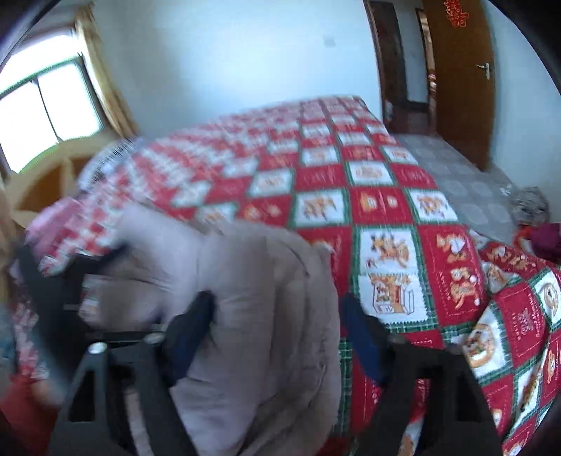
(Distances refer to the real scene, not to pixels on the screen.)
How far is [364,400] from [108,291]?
246 mm

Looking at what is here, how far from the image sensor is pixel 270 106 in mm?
1021

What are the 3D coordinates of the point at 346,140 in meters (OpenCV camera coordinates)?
(0.182, -0.252, 0.487)

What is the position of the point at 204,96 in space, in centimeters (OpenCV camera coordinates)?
(-69.6, -141.4, 170.9)

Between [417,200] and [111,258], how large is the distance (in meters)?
0.417

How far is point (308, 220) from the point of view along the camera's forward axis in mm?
312

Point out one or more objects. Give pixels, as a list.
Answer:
- window (42, 105)
- coat (259, 309)

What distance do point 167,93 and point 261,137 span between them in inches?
74.35

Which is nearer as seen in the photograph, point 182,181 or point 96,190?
point 182,181

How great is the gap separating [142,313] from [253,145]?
1.841ft

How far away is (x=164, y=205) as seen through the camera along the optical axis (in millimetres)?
461

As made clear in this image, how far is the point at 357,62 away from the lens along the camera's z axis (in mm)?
1359

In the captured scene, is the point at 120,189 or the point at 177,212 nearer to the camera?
the point at 177,212

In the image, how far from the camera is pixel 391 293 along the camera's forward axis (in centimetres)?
20.4

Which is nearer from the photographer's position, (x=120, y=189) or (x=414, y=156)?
(x=120, y=189)

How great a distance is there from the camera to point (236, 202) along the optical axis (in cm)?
38.9

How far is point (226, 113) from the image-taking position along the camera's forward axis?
1.851 metres

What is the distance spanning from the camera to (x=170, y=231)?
7.05 inches
